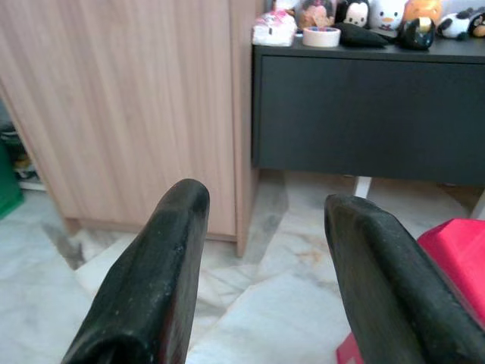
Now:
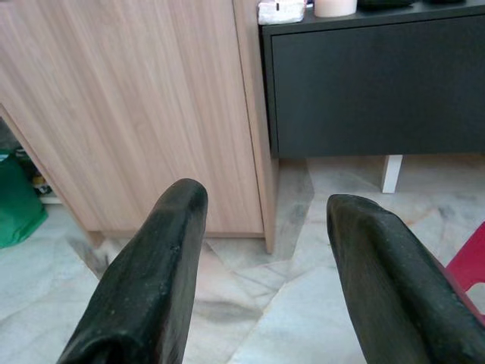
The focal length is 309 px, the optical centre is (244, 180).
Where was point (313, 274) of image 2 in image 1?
[278, 279]
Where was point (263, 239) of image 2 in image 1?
[235, 243]
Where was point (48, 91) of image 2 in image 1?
[50, 76]
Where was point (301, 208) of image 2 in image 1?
[275, 219]
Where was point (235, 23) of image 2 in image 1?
[231, 38]
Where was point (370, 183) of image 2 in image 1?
hidden
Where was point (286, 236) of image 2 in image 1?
[257, 242]
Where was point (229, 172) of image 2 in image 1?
[211, 173]
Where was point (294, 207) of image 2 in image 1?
[268, 217]
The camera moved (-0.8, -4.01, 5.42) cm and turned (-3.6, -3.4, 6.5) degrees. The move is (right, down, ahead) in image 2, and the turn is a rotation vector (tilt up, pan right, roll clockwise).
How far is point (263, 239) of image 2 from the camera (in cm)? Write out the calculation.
In image 1: (235, 243)
Lens distortion: small
Without the rotation = (235, 243) rotated by (3.6, 3.4, -6.5) degrees = (259, 223)
Disparity in y = 223 − 239 = -16 px
Pixels from centre = 223 − 180 = 43 px
Depth = (focal length × move down − pixels from centre × move ahead) ÷ disparity = (309 × (-4.01) − 43 × 5.42) ÷ (-16) = (-1239.09 − 233.06) ÷ (-16) = -1472.15 ÷ (-16) = 92.0 cm
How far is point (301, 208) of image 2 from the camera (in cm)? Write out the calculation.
In image 1: (275, 219)
Lens distortion: small
Without the rotation = (275, 219) rotated by (3.6, 3.4, -6.5) degrees = (297, 195)
Disparity in y = 195 − 208 = -13 px
Pixels from centre = 195 − 180 = 15 px
Depth = (focal length × move down − pixels from centre × move ahead) ÷ disparity = (309 × (-4.01) − 15 × 5.42) ÷ (-13) = (-1239.09 − 81.3) ÷ (-13) = -1320.39 ÷ (-13) = 101.6 cm
